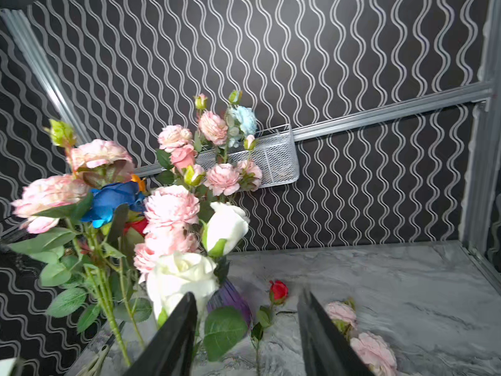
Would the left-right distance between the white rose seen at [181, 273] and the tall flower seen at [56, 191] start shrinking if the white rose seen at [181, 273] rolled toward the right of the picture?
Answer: no
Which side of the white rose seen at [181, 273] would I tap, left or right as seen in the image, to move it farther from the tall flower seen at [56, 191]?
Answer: left
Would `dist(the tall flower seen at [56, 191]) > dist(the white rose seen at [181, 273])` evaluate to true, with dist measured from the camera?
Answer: yes
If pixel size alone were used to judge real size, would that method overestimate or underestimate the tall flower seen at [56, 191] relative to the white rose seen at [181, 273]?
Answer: underestimate
